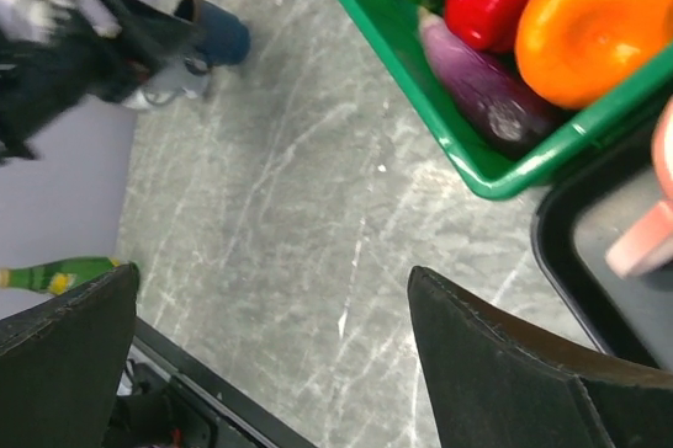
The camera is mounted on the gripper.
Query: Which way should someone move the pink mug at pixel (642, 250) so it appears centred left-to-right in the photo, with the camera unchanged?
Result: Left.
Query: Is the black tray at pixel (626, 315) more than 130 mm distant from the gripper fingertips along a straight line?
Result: Yes.
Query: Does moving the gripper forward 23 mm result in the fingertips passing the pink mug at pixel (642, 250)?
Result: No.
